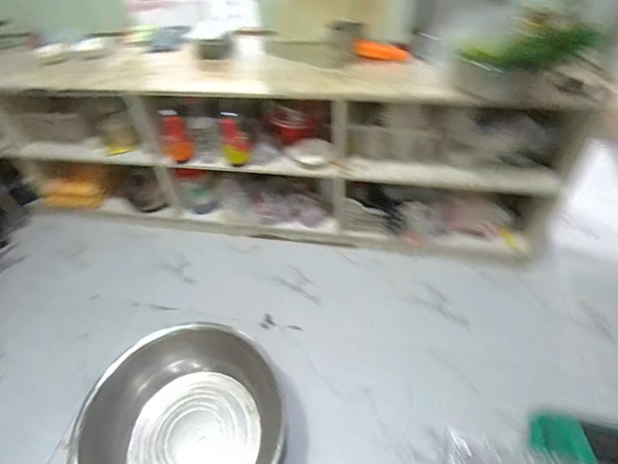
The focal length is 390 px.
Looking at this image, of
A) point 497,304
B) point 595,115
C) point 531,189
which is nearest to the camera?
point 595,115

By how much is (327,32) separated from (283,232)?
0.85 metres

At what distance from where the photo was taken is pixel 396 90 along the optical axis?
1292mm

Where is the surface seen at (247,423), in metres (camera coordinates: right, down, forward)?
(-0.197, 0.611, 1.237)

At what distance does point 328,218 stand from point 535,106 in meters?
0.80

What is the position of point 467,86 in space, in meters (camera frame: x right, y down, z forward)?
(0.510, -0.470, 1.272)

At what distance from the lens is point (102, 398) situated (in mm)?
1137

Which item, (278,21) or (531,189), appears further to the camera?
(278,21)

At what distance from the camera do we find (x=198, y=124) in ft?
4.60

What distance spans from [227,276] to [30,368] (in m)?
0.80

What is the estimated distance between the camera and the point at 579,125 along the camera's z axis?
1231mm

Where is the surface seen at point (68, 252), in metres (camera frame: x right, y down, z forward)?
(-1.003, 0.085, 1.579)

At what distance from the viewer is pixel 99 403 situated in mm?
1132

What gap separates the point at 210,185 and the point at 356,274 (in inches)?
28.95

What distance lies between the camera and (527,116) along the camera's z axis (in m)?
1.26

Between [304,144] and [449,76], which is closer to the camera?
[449,76]

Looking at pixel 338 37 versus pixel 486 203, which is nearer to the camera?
pixel 338 37

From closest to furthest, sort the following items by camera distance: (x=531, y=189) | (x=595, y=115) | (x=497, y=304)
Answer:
(x=595, y=115), (x=531, y=189), (x=497, y=304)

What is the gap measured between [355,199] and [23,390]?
1.41 meters

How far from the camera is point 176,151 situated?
1.49 m

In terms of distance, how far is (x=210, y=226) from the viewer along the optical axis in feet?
5.98

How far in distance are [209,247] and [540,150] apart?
4.156 feet

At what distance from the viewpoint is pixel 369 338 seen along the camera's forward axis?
146.4 centimetres
